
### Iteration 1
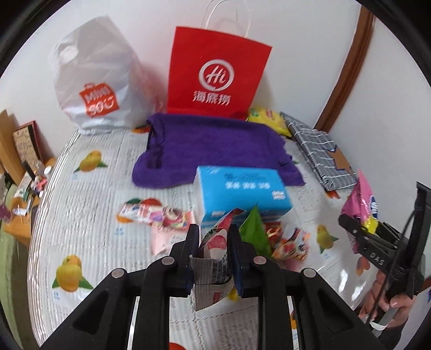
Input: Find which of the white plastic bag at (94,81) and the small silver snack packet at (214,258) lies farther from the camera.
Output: white plastic bag
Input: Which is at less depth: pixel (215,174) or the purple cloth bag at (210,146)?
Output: pixel (215,174)

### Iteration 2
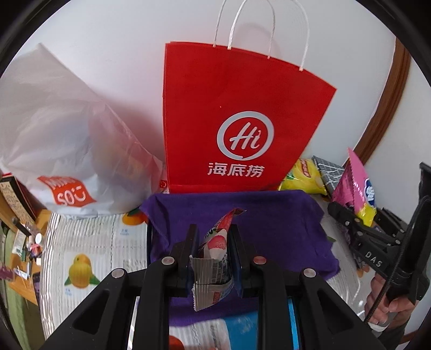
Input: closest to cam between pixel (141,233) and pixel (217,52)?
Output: pixel (217,52)
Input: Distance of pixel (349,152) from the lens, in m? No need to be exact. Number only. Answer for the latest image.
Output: 0.14
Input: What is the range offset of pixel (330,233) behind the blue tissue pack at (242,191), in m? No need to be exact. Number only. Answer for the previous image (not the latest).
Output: 0.06
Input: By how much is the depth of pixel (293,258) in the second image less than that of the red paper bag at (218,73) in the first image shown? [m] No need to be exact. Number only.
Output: 0.06
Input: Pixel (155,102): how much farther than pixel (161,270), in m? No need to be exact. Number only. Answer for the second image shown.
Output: 0.20
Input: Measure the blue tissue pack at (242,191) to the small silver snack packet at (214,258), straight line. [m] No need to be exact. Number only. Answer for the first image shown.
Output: 0.17
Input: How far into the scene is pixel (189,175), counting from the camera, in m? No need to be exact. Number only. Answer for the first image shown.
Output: 0.29
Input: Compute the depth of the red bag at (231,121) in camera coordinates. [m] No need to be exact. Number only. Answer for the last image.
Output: 0.20
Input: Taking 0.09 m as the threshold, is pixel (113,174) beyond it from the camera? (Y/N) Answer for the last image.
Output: Y
